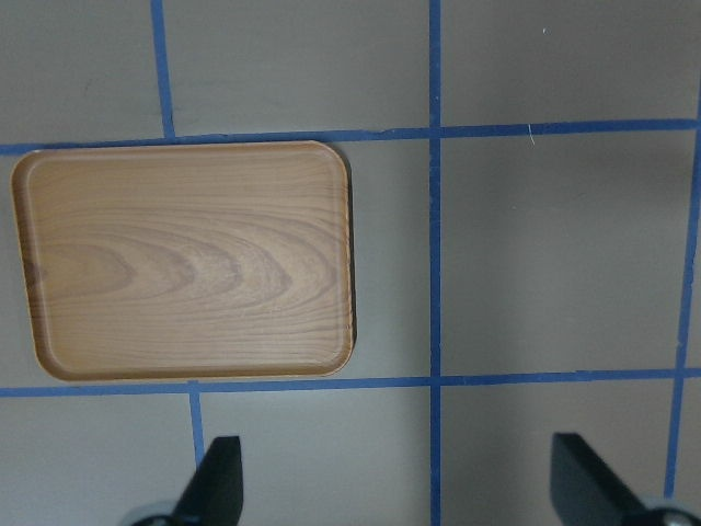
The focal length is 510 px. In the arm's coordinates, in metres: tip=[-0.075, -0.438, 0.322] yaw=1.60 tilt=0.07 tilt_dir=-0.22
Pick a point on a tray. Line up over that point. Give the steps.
Tray: pixel (181, 262)
Spot straight below the gripper: (372, 265)
Gap right in the picture ≈ -0.183 m
Gap up in the picture ≈ 0.004 m
Picture right, in the arm's axes = (cos(yaw), sin(yaw)) = (cos(1.60), sin(1.60)) = (-0.029, 1.000)
Picture up, in the arm's axes = (-sin(yaw), cos(yaw)) = (-1.000, -0.029)
Move = gap right × picture right + gap up × picture up = -0.183 × (-0.029, 1.000) + 0.004 × (-1.000, -0.029) = (0.001, -0.183) m
Goal = tip + move = (-0.075, -0.438) + (0.001, -0.183) = (-0.074, -0.621) m
Length of the move = √(0.001² + (-0.183)²) = 0.183 m
Lined up already (within 0.02 m)? 0.183 ≥ 0.02, so no
